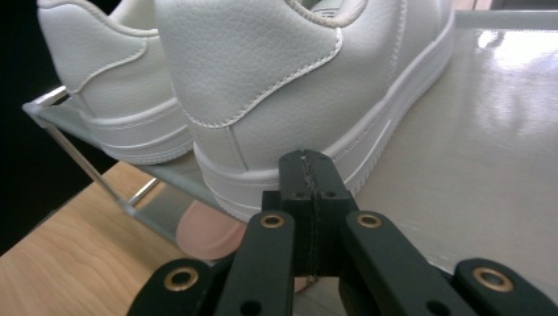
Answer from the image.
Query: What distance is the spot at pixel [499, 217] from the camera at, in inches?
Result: 5.1in.
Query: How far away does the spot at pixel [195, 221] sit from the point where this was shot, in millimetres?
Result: 346mm.
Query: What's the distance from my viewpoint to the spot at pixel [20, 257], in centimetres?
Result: 40.8cm.
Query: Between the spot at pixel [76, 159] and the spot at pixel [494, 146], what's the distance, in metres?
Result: 0.414m.
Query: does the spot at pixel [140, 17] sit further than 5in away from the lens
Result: Yes.
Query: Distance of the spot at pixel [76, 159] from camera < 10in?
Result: No.
